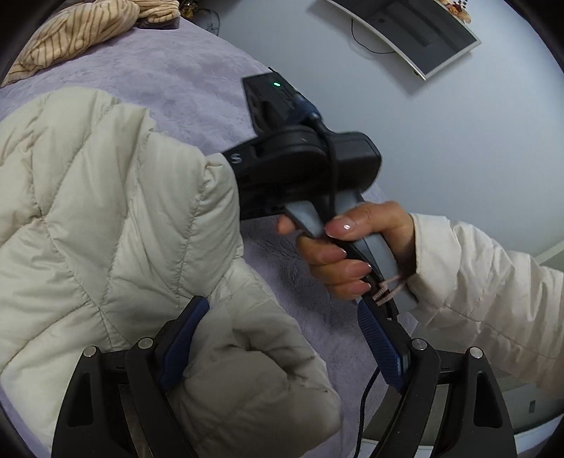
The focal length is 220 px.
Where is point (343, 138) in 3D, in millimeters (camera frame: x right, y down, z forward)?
(39, -66, 128)

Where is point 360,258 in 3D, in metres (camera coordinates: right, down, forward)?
(0.055, 0.014, 0.151)

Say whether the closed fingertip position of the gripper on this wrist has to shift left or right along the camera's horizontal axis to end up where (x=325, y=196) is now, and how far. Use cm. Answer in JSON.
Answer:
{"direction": "right", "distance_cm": 2.9}

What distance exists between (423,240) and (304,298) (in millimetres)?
141

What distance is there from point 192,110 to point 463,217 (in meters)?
1.305

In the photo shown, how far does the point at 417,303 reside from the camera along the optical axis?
0.519 ft

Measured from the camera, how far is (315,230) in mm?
156

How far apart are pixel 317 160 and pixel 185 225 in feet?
0.272

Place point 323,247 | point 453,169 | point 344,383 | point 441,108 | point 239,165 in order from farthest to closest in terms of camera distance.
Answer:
1. point 453,169
2. point 441,108
3. point 344,383
4. point 323,247
5. point 239,165

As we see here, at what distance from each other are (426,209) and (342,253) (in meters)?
1.160

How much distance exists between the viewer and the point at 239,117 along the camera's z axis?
28.3 cm

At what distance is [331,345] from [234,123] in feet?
1.054

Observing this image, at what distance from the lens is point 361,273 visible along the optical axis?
150 mm

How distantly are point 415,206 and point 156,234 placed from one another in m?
1.253

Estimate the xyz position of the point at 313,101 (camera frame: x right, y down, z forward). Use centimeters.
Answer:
(16.9, -77.6, 104.1)

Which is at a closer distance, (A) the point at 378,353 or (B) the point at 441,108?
(A) the point at 378,353

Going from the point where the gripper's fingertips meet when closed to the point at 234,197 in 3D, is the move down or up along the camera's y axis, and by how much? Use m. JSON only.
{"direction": "up", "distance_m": 0.059}

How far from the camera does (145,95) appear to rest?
0.678 feet

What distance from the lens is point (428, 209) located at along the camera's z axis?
100.8cm

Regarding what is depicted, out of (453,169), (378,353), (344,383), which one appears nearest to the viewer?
(378,353)

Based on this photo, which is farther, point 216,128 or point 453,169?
point 453,169

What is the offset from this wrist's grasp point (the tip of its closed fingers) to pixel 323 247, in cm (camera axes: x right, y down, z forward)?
(2.8, -2.9, 2.3)

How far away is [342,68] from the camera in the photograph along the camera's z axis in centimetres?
84.9

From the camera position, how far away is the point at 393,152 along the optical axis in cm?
97.1

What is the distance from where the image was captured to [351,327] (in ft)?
0.844

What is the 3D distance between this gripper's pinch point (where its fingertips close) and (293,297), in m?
0.103

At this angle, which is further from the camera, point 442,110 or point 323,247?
point 442,110
